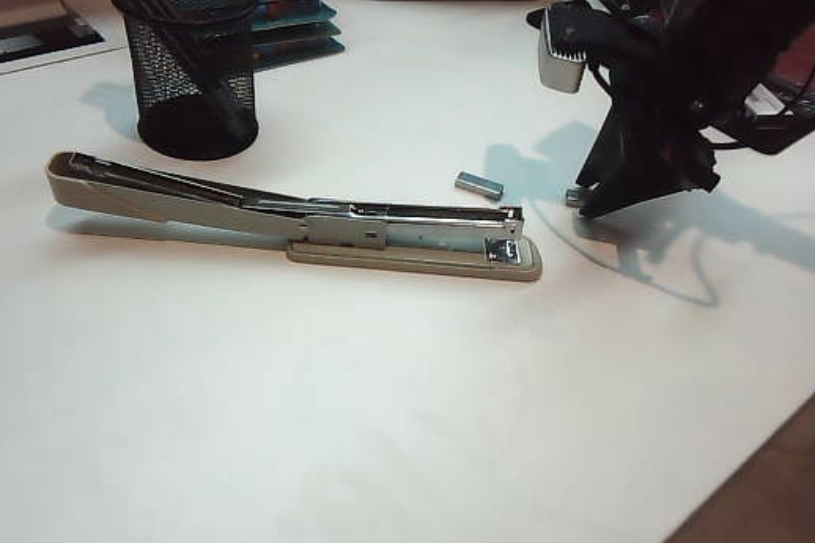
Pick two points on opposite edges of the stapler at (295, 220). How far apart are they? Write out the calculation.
Actual span ≈ 29.3 cm
Endpoints: (52, 190), (538, 250)
Apparent span = √((538 − 52)² + (250 − 190)²) = 490 px
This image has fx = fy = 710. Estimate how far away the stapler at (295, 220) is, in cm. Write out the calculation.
Depth = focal length × actual span / apparent span = 710 × 29.3 / 490 = 42.5 cm
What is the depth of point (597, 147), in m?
0.49
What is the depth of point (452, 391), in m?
0.38
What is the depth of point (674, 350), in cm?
42.6
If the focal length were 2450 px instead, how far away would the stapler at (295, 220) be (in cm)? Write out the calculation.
Depth = focal length × actual span / apparent span = 2450 × 29.3 / 490 = 146.5 cm
